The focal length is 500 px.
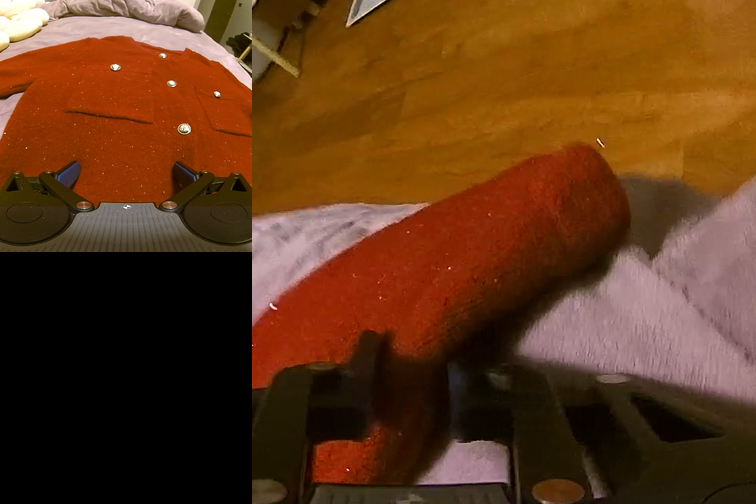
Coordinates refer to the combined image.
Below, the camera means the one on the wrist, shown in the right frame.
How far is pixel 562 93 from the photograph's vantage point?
931 millimetres

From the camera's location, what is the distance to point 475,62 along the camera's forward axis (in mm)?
1110

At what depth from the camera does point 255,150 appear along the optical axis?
192.0 cm

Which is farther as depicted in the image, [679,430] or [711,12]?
[711,12]

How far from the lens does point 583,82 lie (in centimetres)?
90.1

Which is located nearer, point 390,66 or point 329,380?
point 329,380

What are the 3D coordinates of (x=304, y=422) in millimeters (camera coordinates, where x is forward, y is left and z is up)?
(72, 31, -28)

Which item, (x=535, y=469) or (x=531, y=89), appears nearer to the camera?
(x=535, y=469)

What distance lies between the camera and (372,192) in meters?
1.260

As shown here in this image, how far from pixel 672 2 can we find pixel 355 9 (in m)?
1.180

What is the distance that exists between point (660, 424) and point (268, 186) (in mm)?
1893

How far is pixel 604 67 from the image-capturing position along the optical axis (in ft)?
2.880

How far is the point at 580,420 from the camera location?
0.088 meters

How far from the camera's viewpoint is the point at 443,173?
3.588 ft

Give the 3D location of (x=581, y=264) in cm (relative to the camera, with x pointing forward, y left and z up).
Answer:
(13.2, -2.0, -0.4)

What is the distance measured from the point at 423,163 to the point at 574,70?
1.389ft

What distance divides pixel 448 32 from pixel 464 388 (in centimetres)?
125.7
